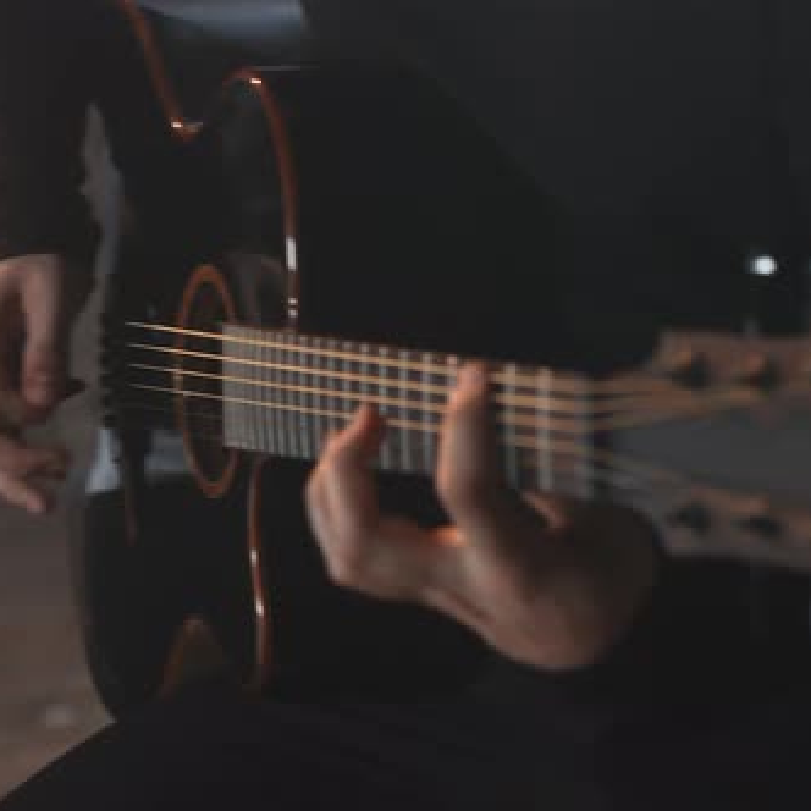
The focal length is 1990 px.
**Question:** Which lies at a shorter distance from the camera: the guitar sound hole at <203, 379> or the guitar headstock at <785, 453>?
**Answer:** guitar headstock

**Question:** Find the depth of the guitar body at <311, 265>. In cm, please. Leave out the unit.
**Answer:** 103.4

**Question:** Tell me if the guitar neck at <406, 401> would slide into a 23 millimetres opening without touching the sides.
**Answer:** no

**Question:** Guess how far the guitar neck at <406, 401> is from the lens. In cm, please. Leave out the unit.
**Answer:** 93.4

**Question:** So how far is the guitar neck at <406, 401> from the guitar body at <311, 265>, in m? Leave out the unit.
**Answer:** 0.131

